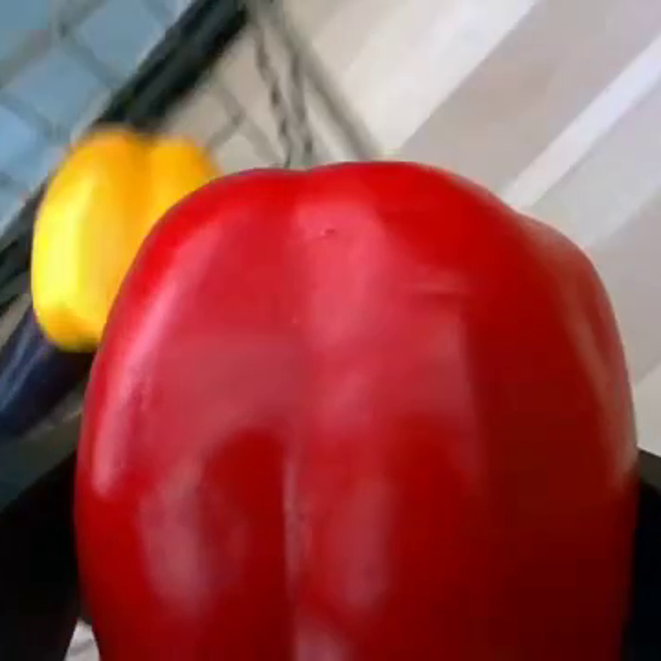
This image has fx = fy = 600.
In the gripper's camera frame: up or down to point at the yellow pepper at pixel (98, 232)?
=> up
From the wrist camera's point of view, how high or low is the red bell pepper at pixel (355, 404) relative to the gripper's aim (centimetres)?
=> up by 2.7 cm
How far do I need to slide sideways to line up with the yellow pepper at pixel (98, 232) (centimetres)?
=> left by 6.4 cm
Going 6 cm along the direction the fingers point: short of the yellow pepper at pixel (98, 232) still? (Y/N)
=> Y
